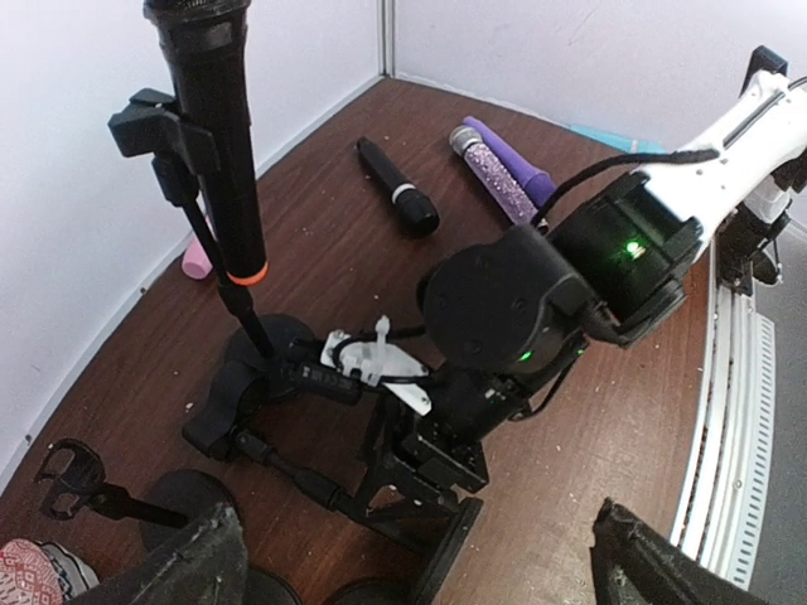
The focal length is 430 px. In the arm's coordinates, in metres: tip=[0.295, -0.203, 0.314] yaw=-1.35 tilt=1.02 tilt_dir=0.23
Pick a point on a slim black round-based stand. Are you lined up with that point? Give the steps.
Slim black round-based stand: at (246, 316)
Going straight down, the gripper lands at: (421, 560)
Error right in the picture ≈ -0.158 m
Error up in the picture ≈ 0.194 m
Picture right, in the arm's axes = (cos(yaw), sin(yaw)) = (cos(-1.35), sin(-1.35)) = (0.219, -0.976)
Picture up, in the arm's axes = (-sin(yaw), cos(yaw)) = (0.976, 0.219)
Move = error right × picture right + error up × picture up = -0.158 × (0.219, -0.976) + 0.194 × (0.976, 0.219) = (0.155, 0.197) m
Target = tip + move = (0.295, -0.203) + (0.155, 0.197) = (0.450, -0.006) m
Distance to move = √(0.155² + 0.197²) = 0.251 m
Lined up (within 0.02 m)? 0.251 ≥ 0.02, so no
